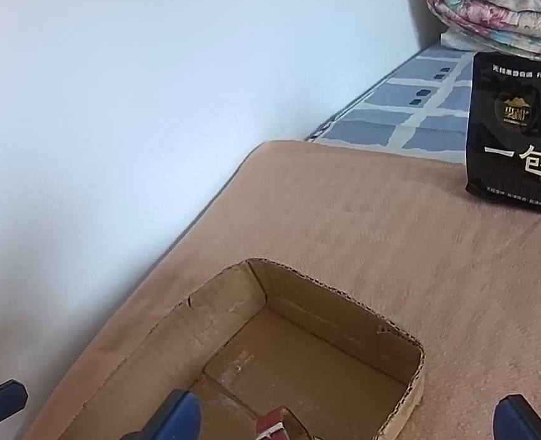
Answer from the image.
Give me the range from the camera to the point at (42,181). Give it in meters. Approx. 0.337 meters.
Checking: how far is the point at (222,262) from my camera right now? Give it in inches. Approx. 16.1 inches.
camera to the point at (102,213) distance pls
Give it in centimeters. Approx. 39.7 centimeters.
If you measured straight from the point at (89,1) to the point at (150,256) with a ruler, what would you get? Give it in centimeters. Approx. 30.3 centimeters.
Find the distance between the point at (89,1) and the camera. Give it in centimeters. Approx. 32.4 centimeters.
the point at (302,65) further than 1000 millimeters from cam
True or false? False.
